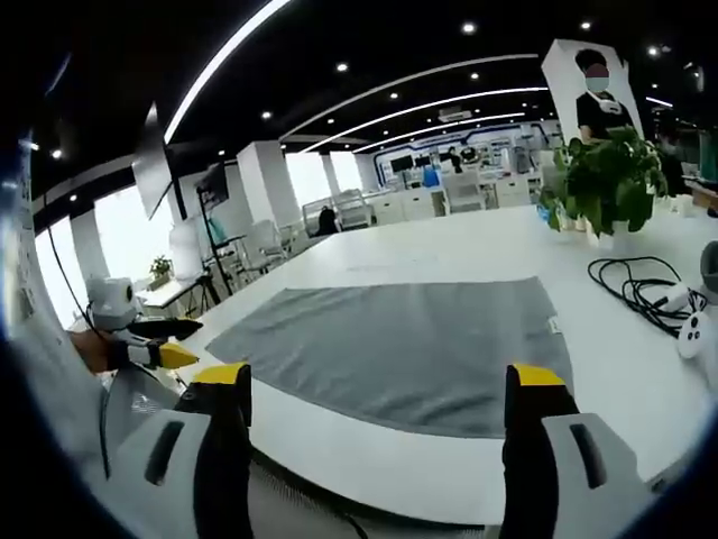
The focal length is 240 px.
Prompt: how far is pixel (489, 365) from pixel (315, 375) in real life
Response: 0.251 meters

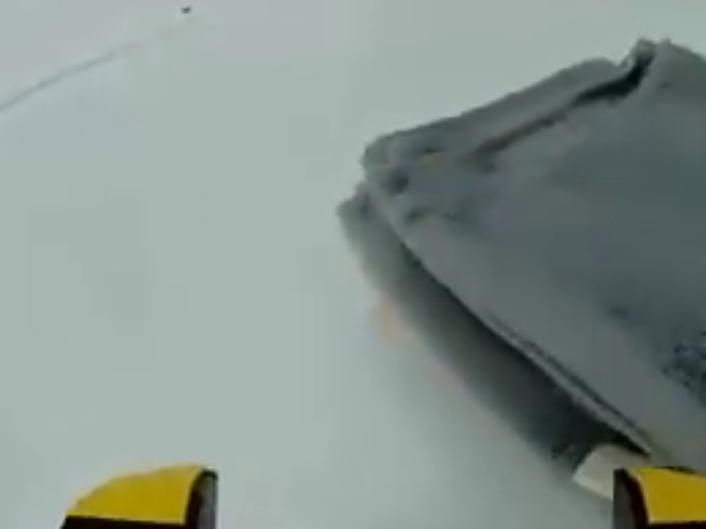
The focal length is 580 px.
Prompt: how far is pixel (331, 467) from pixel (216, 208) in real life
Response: 0.133 meters

